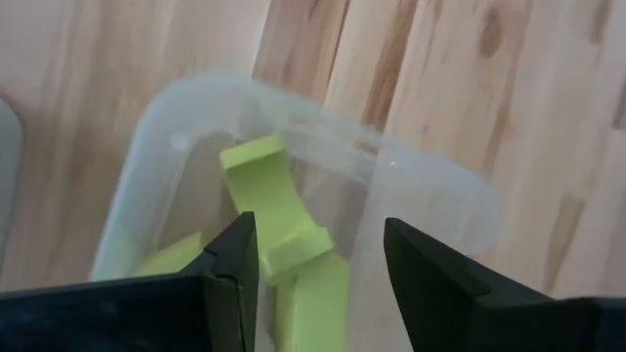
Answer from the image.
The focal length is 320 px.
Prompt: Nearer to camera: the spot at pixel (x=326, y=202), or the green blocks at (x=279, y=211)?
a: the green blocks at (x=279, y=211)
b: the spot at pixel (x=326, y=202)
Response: a

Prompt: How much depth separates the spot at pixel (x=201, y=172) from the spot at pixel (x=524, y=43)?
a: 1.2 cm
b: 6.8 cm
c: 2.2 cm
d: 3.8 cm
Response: b

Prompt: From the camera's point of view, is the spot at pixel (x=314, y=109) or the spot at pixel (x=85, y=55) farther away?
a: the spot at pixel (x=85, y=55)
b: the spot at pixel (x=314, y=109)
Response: b

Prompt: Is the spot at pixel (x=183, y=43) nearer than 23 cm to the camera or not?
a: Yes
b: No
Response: a

